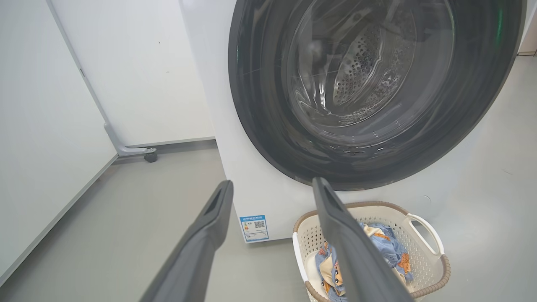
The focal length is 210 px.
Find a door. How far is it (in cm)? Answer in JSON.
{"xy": [260, 126], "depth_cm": 38.3}
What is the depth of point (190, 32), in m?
0.311
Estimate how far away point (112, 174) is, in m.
1.009
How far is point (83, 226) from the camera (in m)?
0.732
